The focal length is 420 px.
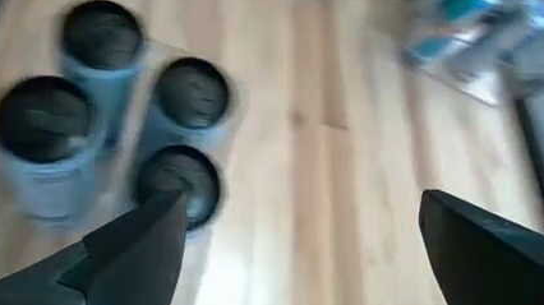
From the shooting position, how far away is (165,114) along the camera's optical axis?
0.834 feet

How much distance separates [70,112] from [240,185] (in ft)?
0.733

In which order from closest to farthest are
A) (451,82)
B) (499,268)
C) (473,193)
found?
1. (499,268)
2. (473,193)
3. (451,82)

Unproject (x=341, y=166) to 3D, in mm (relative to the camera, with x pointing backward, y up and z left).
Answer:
(-494, -16, -82)

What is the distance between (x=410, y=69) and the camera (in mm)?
617

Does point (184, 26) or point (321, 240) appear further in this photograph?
point (184, 26)

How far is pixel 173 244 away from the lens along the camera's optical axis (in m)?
0.095

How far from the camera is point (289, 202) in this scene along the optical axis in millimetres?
447

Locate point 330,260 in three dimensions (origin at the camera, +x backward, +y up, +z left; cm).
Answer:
(-43.8, -11.3, -6.0)

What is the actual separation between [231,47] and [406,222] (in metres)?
0.295

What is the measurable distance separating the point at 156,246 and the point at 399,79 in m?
0.566

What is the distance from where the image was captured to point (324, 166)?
1.588 ft

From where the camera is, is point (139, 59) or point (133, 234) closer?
point (133, 234)

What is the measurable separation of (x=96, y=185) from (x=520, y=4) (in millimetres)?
572

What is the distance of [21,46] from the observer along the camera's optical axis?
1.298ft

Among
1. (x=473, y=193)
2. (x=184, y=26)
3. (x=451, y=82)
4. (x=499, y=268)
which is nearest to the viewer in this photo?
(x=499, y=268)

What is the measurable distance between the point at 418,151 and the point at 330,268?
0.216 meters

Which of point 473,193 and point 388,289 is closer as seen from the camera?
point 388,289

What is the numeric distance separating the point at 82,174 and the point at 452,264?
0.223m

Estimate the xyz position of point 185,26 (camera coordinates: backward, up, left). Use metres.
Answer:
(-0.485, 0.150, 0.102)

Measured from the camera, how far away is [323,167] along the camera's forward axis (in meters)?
0.482

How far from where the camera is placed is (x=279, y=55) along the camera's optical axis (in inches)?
20.65

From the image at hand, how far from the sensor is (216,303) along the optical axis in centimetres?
37.7
